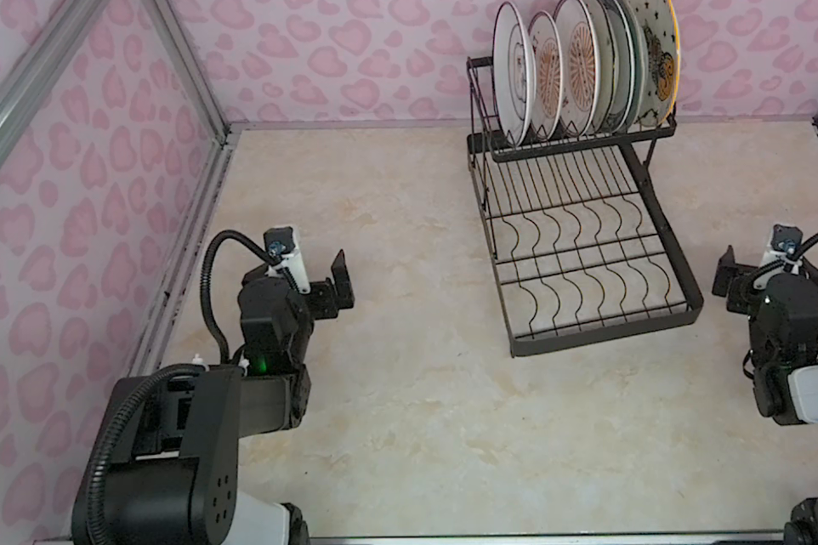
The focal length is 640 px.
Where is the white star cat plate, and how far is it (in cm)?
(663, 70), 86.8 cm
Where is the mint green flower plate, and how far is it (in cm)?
(626, 107), 84.1 cm
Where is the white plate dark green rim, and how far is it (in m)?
(623, 106), 0.841 m
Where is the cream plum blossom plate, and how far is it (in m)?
(603, 111), 0.837 m
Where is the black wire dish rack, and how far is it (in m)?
(587, 246), 1.027 m
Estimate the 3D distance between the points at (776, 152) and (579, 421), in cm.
64.4
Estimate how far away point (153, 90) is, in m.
1.06
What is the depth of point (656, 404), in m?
0.89
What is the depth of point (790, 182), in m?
1.14
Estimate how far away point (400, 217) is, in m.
1.10
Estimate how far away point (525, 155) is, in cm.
86.7
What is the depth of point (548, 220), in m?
1.06
